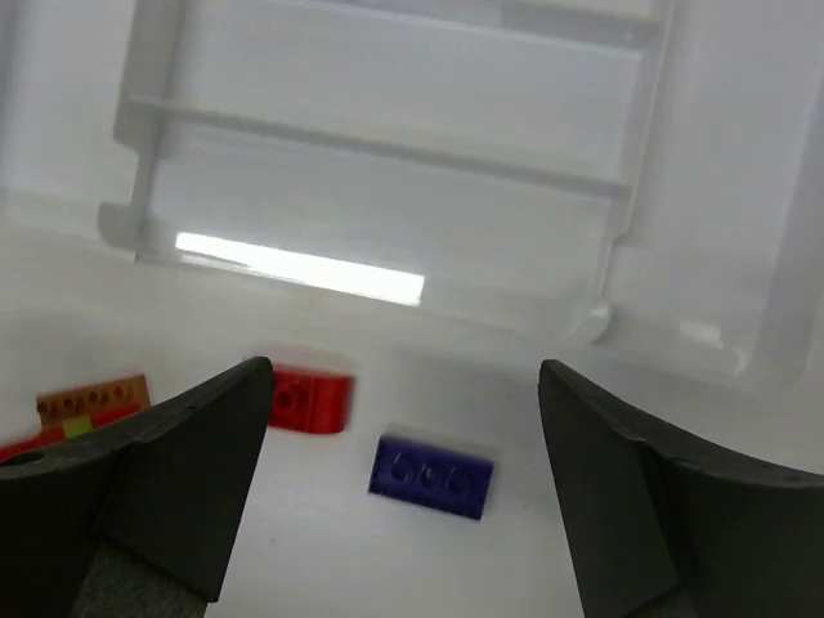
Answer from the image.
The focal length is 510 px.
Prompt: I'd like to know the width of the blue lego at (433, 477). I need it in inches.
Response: 1.3in or so.

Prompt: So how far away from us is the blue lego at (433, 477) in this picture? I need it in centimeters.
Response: About 27.5cm.

